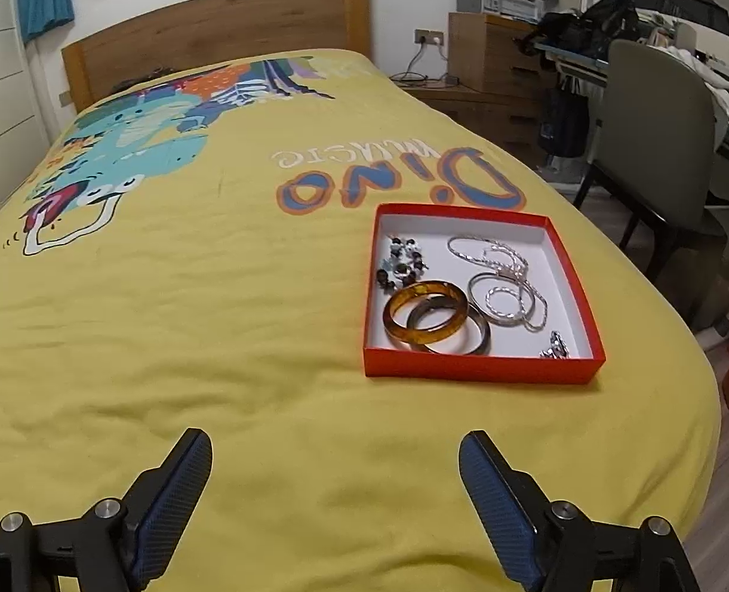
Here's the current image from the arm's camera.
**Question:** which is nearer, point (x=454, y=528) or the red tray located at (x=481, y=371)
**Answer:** point (x=454, y=528)

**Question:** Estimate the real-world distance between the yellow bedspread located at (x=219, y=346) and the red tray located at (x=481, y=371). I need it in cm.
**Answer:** 22.2 cm

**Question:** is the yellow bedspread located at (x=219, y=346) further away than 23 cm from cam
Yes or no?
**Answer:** yes

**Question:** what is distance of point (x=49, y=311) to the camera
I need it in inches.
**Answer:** 13.6 in

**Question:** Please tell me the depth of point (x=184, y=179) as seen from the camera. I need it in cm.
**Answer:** 56.7 cm

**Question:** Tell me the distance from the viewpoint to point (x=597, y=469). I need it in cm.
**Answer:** 21.7 cm

